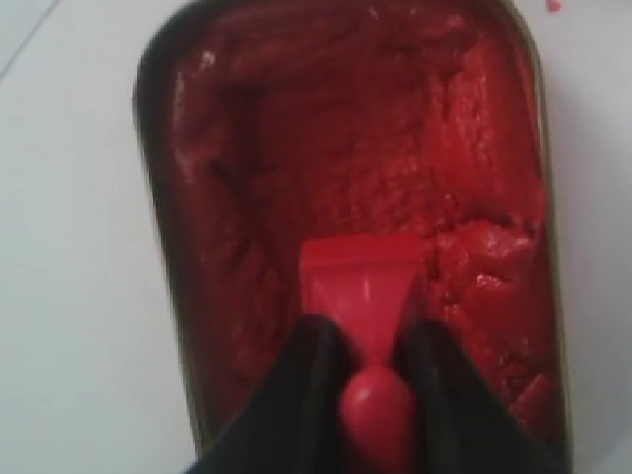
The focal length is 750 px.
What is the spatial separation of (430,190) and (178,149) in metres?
0.053

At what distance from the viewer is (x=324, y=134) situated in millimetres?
159

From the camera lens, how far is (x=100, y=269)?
18.9 centimetres

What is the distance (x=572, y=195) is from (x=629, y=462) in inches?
2.72

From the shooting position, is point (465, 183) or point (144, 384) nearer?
point (465, 183)

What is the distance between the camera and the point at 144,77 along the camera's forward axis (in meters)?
0.152

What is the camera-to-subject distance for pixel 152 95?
0.152m

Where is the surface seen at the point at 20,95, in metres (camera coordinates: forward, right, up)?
(0.184, -0.069, 0.033)

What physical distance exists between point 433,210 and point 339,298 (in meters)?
0.051

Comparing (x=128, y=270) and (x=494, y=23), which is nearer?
(x=494, y=23)

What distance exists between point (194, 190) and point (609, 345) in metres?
0.107

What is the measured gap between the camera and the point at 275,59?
15.0 centimetres

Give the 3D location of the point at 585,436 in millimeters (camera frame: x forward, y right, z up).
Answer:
(188, 67, -50)

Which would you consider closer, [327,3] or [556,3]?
[327,3]

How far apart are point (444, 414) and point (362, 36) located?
0.085 m

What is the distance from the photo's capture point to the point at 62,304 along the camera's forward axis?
0.628ft

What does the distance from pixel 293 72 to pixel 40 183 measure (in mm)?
73

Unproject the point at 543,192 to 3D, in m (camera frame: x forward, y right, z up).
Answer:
(0.152, 0.047, 0.009)

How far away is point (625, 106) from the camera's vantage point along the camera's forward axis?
0.570 ft

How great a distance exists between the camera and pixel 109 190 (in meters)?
0.186

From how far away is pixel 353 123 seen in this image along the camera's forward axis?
0.519 ft
